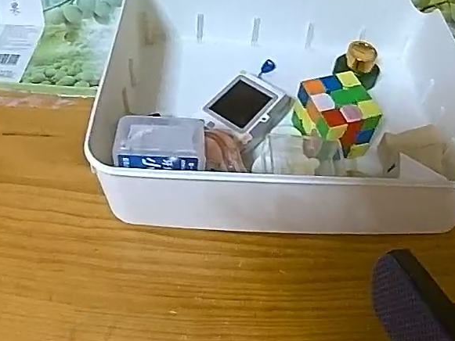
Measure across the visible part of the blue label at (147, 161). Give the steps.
True size ~ 5.2 cm
Endpoints: (117, 160), (197, 164)
Apparent size = sqrt((197 - 117)**2 + (164 - 160)**2) = 80 px
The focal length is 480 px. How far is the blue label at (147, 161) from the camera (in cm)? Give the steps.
Depth = focal length * true size / apparent size = 480 * 5.2 / 80 = 31.2 cm
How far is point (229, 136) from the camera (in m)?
0.388
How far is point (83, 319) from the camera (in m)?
0.320
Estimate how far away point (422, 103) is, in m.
0.447
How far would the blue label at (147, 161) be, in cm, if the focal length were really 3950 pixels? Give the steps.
Depth = focal length * true size / apparent size = 3950 * 5.2 / 80 = 256.8 cm
